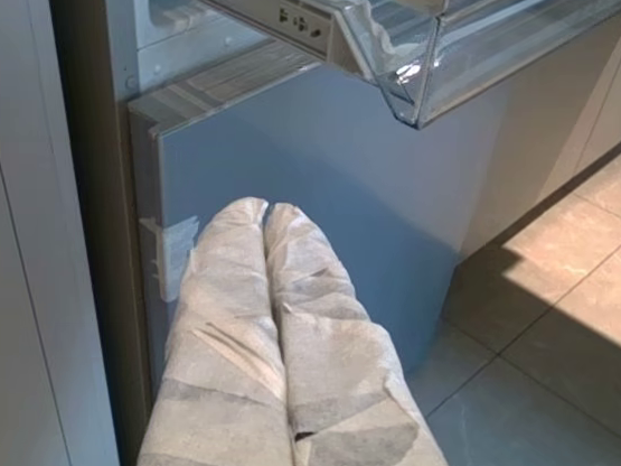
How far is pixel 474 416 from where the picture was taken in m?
1.366

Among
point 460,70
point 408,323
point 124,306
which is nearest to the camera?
point 460,70

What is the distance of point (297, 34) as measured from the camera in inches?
21.76

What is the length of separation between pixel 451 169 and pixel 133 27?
56.3 cm

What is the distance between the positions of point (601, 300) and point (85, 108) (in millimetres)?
1290

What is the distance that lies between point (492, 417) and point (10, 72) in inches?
43.05

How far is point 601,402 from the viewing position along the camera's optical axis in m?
1.424

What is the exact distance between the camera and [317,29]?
1.754 ft

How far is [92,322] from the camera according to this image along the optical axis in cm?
76.9

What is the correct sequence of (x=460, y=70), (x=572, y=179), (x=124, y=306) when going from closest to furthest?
(x=460, y=70) < (x=124, y=306) < (x=572, y=179)

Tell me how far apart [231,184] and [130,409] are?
37.3 centimetres

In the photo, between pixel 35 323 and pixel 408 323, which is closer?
pixel 35 323

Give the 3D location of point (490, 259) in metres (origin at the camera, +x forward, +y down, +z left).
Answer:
(1.684, 0.057, -0.381)

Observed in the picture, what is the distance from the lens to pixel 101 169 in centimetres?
66.7

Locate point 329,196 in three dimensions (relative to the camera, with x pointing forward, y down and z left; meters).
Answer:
(0.826, -0.041, -0.017)

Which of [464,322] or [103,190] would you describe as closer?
[103,190]

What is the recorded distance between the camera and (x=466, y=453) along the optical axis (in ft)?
4.281

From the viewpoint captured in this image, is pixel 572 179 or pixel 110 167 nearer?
pixel 110 167

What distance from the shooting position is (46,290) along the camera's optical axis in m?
0.691

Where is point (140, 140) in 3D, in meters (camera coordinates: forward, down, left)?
(0.612, -0.079, 0.145)

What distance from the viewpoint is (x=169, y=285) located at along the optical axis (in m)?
0.686

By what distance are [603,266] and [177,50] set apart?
51.69 inches

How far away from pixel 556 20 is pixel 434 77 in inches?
6.78
